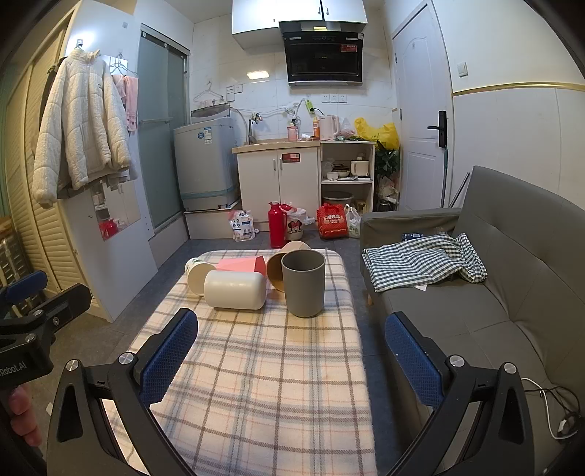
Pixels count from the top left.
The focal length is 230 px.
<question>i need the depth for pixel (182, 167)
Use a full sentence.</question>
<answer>The z-distance from the camera to pixel (182, 167) is 175.4cm.</answer>
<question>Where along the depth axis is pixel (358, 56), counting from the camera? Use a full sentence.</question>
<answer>Along the camera's viewing axis, pixel (358, 56) is 149.0cm out.</answer>
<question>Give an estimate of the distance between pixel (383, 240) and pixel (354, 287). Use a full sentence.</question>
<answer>From pixel (383, 240) to pixel (354, 287) it is 35.8cm.</answer>
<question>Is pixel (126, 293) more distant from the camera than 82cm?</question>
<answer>Yep</answer>
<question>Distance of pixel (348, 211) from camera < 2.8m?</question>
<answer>Yep</answer>
